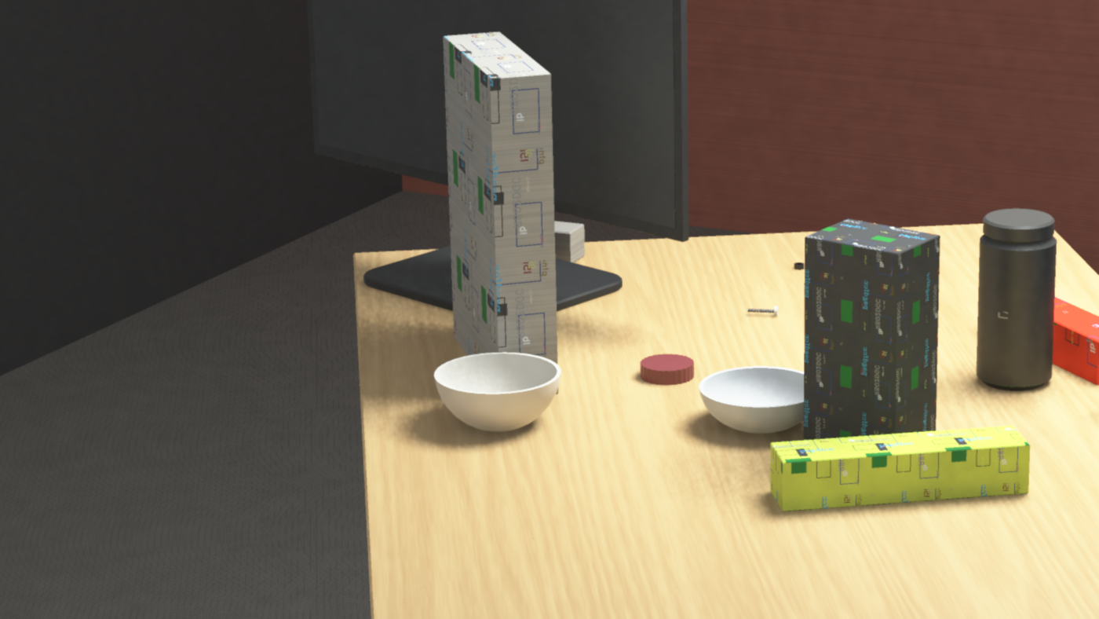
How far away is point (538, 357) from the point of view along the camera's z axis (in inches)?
88.64

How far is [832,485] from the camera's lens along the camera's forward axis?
2.02 metres

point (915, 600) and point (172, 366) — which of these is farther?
point (172, 366)

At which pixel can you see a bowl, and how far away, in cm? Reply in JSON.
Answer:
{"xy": [755, 398], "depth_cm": 224.1}

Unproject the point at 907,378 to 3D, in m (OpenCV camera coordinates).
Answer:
(0.284, 0.054, 2.100)

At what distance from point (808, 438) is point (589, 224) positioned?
4.13 metres

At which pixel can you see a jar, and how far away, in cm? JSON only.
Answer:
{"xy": [1016, 299], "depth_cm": 224.2}

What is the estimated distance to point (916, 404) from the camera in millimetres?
2119

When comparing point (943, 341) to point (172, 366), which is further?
point (172, 366)

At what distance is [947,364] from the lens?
92.25 inches

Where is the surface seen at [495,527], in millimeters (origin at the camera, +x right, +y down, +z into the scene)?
(-41, 165, 2009)

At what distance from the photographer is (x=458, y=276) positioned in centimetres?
239.9

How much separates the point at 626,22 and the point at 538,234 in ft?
0.83

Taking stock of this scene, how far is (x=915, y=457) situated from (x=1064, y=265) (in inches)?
25.79

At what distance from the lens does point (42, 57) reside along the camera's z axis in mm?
5304

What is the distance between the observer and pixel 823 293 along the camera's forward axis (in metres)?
2.11

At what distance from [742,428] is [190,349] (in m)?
3.39

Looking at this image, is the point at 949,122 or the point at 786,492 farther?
the point at 949,122

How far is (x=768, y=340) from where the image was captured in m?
2.42
